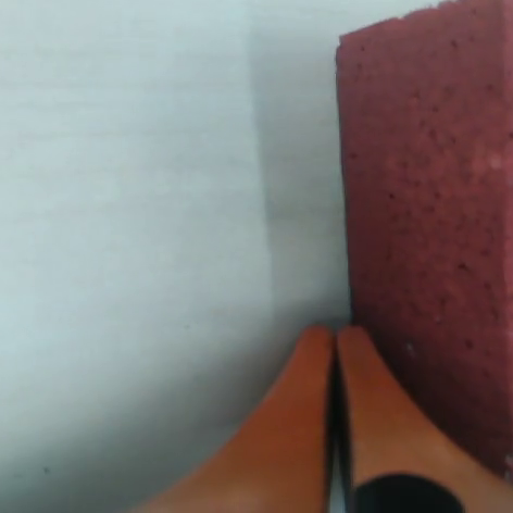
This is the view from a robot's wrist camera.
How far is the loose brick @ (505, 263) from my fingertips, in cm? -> 5.3
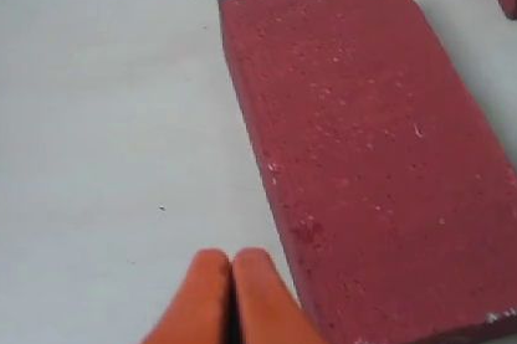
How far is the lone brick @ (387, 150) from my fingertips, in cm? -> 22.4
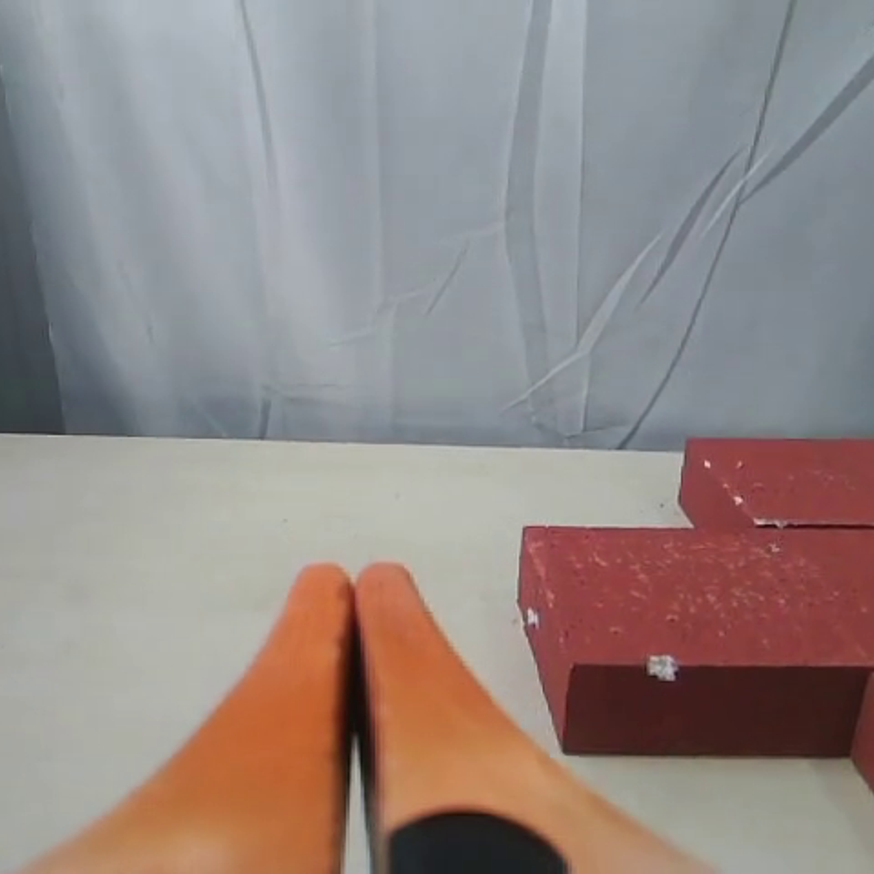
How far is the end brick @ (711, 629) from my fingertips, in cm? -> 33.9
